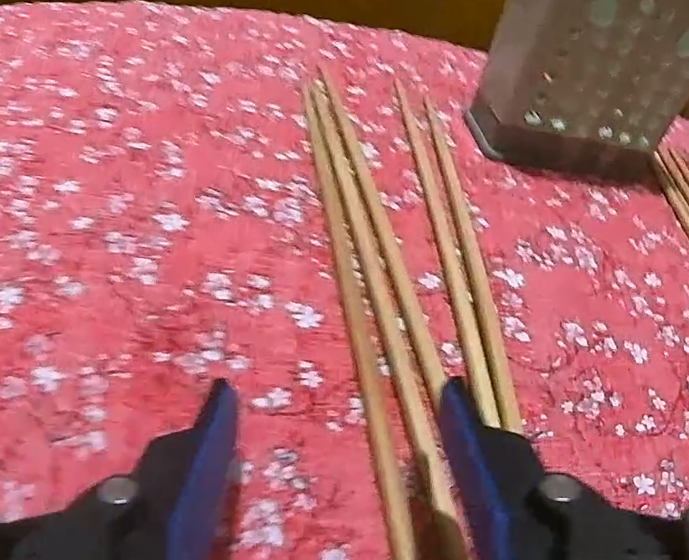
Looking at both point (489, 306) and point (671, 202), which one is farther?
point (671, 202)

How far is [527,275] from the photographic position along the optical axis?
0.22 meters

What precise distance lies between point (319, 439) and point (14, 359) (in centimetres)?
10.6

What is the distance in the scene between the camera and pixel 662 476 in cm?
16.1

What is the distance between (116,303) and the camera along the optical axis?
0.563 feet

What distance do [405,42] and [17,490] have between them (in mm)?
387

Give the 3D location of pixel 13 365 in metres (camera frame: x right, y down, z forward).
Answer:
(-0.111, 0.029, 0.146)

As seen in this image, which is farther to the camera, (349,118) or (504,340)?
(349,118)

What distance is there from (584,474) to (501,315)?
7.3cm

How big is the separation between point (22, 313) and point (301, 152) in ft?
0.50

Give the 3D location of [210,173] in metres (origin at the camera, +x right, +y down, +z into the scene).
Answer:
(-0.062, -0.049, 0.228)

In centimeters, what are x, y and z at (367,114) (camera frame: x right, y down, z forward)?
(1.3, -9.7, 29.1)

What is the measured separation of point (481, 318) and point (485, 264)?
0.117 ft

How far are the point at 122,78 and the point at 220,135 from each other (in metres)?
0.09

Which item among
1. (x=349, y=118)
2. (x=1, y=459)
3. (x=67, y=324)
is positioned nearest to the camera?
(x=1, y=459)

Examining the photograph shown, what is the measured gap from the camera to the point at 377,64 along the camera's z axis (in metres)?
0.34

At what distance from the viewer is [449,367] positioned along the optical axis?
18.2 centimetres

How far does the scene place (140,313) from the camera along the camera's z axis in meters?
0.17

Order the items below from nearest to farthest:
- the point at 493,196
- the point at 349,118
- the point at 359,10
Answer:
the point at 493,196 → the point at 349,118 → the point at 359,10

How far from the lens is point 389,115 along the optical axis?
0.29 m

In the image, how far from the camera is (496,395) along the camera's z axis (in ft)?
0.57

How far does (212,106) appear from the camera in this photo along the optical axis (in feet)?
0.88
